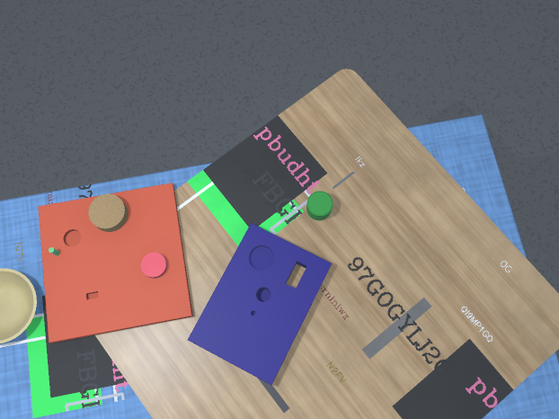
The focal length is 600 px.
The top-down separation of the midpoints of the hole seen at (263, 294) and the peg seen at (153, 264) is 120 mm.
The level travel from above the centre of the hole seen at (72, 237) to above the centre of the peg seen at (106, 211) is 47 mm.
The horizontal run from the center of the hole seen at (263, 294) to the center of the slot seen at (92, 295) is 180 mm.
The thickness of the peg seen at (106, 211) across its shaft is 39 mm.
